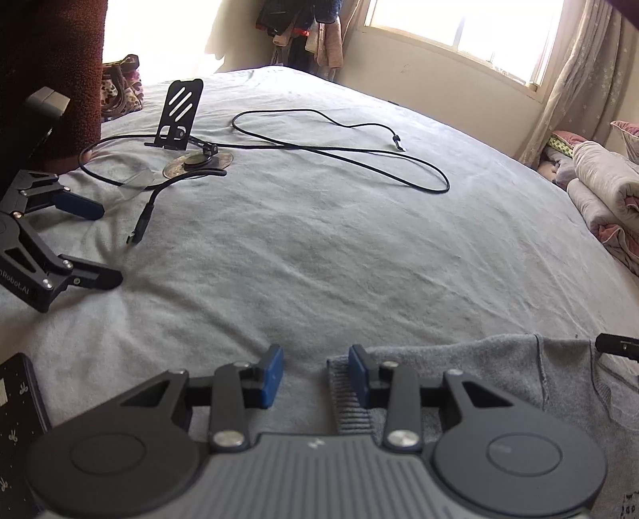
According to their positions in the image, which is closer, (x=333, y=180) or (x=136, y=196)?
(x=136, y=196)

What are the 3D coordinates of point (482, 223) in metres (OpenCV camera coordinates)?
(0.234, -0.081, 0.366)

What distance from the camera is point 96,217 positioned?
22.2 cm

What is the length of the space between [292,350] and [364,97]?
3.901 feet

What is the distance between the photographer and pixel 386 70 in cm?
179.4

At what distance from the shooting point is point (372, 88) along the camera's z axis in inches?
75.56

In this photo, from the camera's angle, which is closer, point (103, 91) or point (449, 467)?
point (449, 467)

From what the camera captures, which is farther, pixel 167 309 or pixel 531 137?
pixel 531 137

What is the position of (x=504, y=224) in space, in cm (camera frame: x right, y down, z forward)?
(29.3, -8.7, 38.9)

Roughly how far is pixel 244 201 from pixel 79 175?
0.23 meters

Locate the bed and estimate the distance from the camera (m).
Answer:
(320, 248), 0.240 m

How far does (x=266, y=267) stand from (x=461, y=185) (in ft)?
1.38

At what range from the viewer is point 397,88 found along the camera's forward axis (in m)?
1.84

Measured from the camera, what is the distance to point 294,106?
62.5 centimetres

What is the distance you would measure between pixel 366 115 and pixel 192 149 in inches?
21.85

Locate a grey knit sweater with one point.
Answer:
(499,383)

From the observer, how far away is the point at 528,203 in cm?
53.7

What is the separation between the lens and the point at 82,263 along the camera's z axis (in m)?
0.15

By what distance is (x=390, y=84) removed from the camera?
72.58 inches
